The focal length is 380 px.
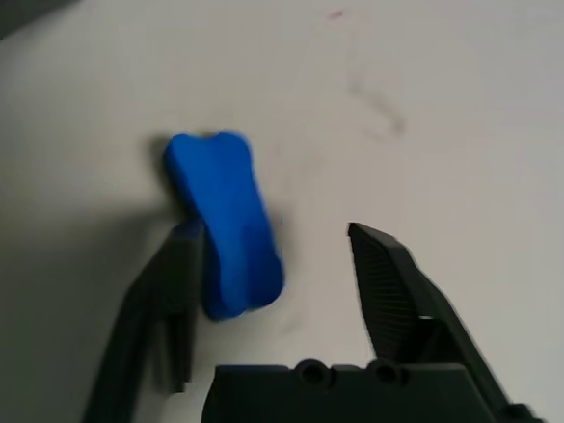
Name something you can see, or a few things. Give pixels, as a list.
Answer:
- table [435,103]
- eraser [224,224]

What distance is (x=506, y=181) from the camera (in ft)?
0.745

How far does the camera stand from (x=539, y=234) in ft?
0.753

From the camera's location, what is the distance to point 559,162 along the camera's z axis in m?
0.243

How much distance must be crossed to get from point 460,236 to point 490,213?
27 millimetres

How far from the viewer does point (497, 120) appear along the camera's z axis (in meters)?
0.232

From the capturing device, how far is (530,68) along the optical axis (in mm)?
248

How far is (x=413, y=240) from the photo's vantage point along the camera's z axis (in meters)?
0.198

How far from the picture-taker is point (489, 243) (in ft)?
0.709

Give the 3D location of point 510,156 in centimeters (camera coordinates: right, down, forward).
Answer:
(13.9, -3.3, 23.1)

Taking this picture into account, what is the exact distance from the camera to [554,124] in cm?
24.7

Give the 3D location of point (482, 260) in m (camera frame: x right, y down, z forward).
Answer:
(0.112, 0.027, 0.213)
